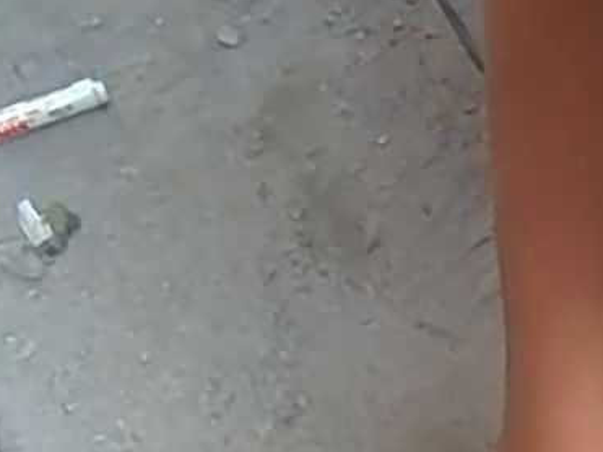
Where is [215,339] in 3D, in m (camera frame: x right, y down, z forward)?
(-0.045, 0.059, 0.599)

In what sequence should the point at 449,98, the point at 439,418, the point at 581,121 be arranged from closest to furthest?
1. the point at 581,121
2. the point at 439,418
3. the point at 449,98

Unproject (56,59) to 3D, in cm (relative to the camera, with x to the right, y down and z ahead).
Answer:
(-13.9, -9.3, 66.8)

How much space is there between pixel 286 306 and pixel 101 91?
16.0 centimetres

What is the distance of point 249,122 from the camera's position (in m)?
0.650

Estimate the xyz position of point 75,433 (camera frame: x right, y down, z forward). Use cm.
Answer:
(-11.5, 10.6, 58.4)

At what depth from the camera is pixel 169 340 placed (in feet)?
1.970

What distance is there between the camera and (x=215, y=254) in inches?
24.43

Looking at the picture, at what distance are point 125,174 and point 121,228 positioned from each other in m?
0.031

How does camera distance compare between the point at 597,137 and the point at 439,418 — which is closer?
the point at 597,137

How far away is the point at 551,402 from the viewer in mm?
371

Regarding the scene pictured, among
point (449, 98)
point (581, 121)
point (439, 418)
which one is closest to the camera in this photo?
point (581, 121)

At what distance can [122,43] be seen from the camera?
2.183 ft

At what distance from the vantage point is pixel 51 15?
67.4cm

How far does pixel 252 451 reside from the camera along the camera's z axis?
57.8cm

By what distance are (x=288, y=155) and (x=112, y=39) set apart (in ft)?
0.400

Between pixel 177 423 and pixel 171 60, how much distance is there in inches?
8.24

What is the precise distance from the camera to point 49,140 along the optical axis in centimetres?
64.6

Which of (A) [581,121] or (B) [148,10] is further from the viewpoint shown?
(B) [148,10]

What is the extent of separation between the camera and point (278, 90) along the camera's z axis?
0.656 metres

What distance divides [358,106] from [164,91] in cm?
10.9

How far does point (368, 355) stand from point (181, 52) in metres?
0.206

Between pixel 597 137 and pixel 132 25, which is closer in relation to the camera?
pixel 597 137
